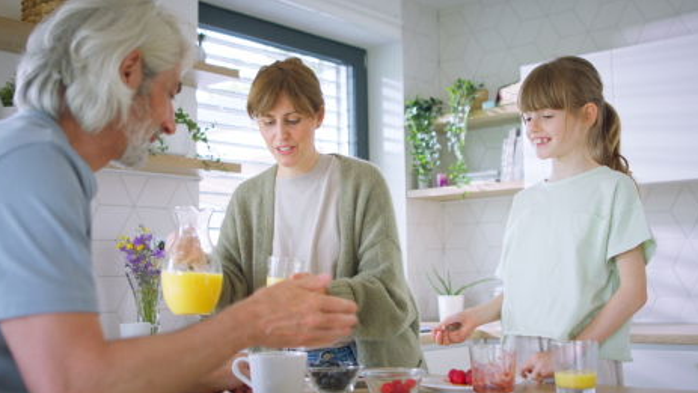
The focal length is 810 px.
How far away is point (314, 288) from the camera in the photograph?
1145mm

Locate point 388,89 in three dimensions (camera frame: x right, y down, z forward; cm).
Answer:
(22, -60, 457)

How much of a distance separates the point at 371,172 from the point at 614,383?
0.81m

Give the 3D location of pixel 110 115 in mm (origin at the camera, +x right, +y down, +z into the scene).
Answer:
(-333, -114, 1145)

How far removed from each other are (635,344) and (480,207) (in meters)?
1.48

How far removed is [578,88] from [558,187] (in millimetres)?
252

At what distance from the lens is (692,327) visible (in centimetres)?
343

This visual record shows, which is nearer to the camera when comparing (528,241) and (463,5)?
(528,241)

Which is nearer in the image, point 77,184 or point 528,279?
point 77,184

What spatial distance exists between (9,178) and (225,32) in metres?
3.08

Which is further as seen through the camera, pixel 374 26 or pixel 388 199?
pixel 374 26

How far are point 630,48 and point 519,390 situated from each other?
2.47 m

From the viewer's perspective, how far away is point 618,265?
6.16 feet

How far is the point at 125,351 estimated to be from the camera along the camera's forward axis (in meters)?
0.95

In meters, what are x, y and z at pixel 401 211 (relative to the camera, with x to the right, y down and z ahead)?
(0.29, 0.08, 4.48)

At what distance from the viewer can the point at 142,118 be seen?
1.23 metres

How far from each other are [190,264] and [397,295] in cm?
59

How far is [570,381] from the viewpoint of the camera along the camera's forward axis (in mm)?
1417

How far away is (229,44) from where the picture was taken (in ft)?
12.9

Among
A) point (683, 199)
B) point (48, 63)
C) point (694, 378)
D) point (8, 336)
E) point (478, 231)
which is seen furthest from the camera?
point (478, 231)

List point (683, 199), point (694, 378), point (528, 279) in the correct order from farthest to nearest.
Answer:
point (683, 199)
point (694, 378)
point (528, 279)

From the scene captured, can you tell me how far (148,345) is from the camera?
97 centimetres

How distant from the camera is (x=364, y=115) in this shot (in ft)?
15.2
